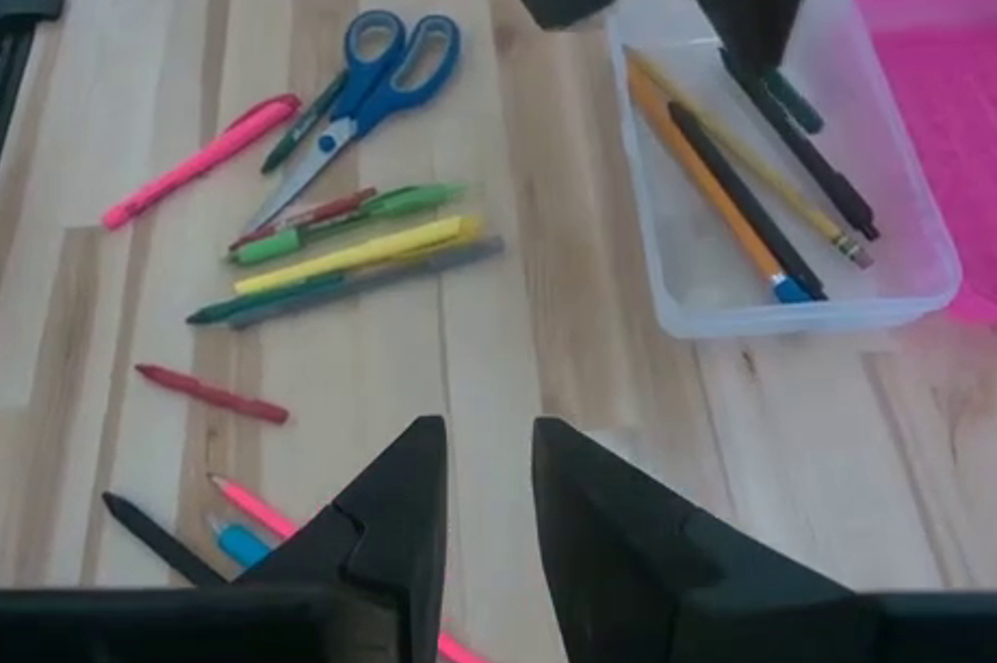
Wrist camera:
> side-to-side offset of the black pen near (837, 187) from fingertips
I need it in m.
0.203 meters to the right
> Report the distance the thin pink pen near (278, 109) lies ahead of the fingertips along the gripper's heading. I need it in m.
0.350 meters
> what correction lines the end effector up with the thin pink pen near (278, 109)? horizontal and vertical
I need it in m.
0.099 meters to the left; 0.028 meters up
